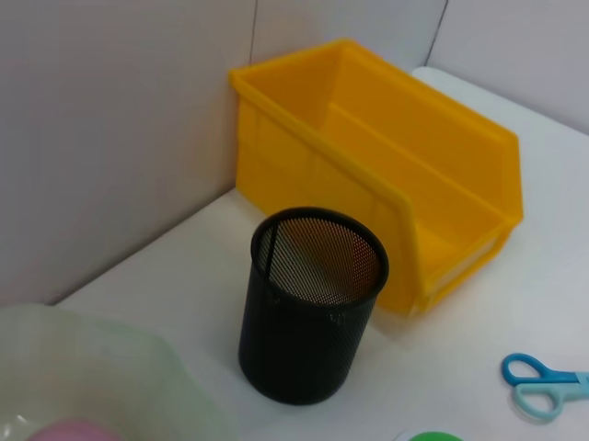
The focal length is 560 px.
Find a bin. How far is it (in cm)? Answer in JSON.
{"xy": [368, 175], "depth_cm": 37.5}
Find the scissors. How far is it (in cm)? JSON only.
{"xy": [543, 384], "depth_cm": 40.8}
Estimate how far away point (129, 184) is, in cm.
41.1
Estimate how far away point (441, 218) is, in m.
0.50
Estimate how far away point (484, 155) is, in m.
0.45
